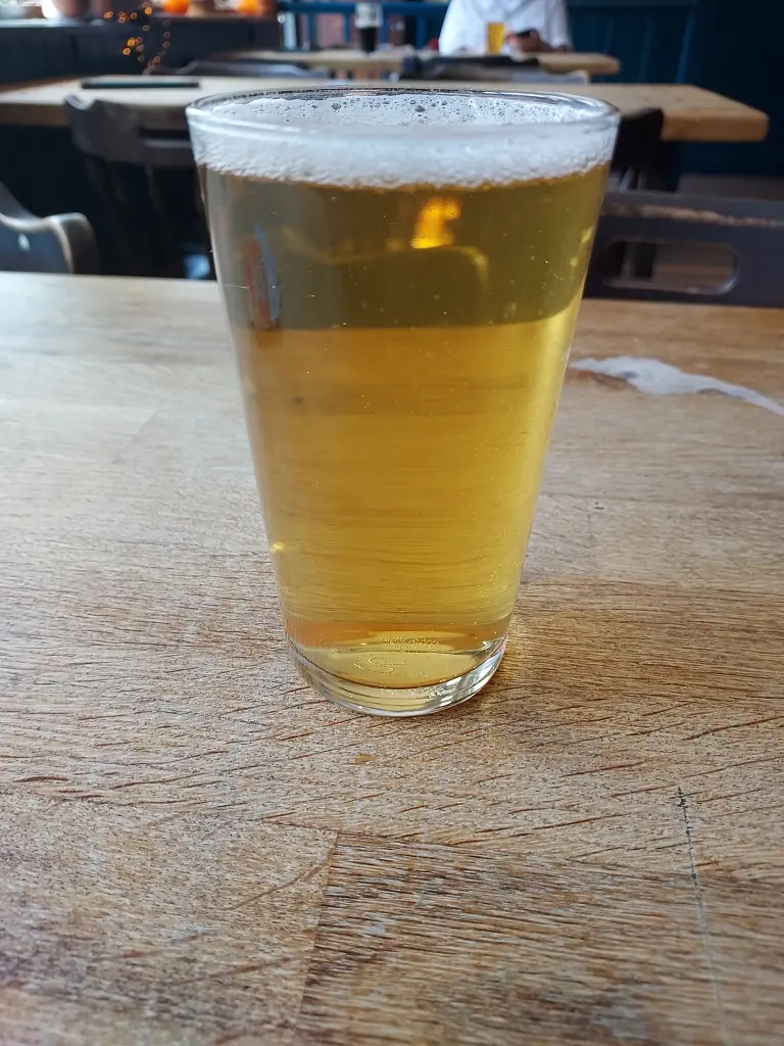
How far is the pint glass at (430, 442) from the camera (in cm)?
19.5
